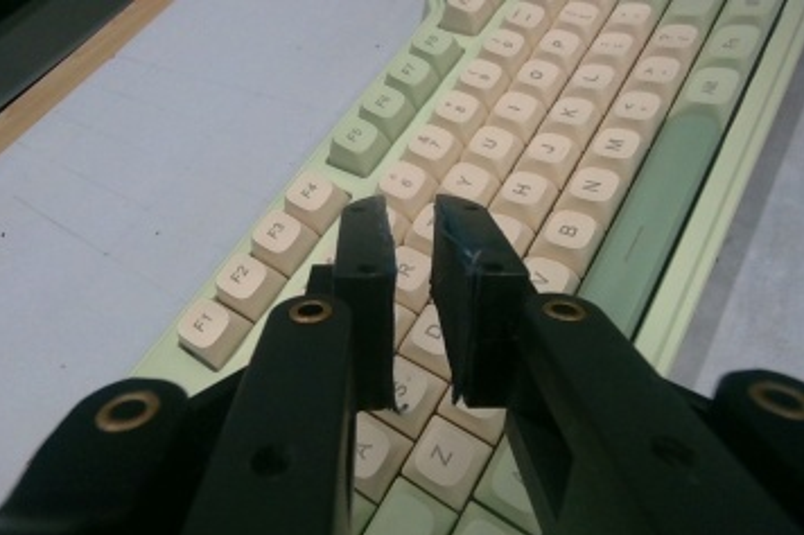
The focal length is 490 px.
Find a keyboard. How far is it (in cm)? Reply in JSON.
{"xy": [574, 111], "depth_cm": 17.1}
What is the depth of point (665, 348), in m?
0.132
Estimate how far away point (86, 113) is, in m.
0.317
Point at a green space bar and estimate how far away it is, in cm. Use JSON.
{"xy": [628, 265], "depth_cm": 13.8}
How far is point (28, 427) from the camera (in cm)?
19.7
